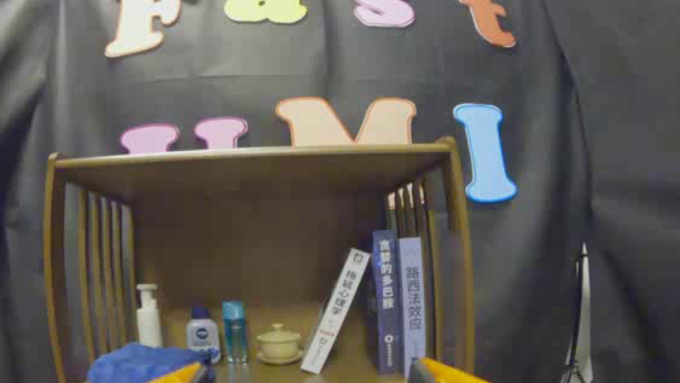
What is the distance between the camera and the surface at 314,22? Approximately 105.2 cm.
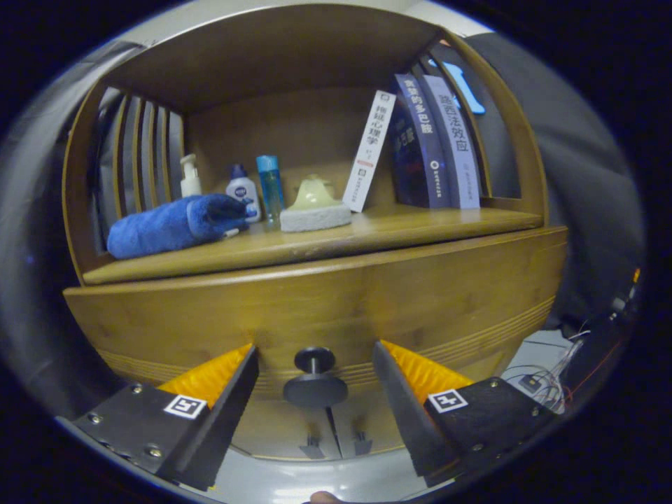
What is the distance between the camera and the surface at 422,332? Approximately 15.4 cm.
